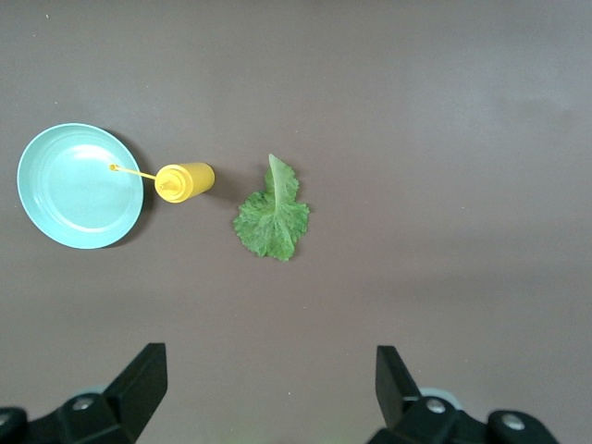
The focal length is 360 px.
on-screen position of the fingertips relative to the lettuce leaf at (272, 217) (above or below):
below
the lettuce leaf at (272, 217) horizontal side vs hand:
left
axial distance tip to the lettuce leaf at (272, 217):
421 mm
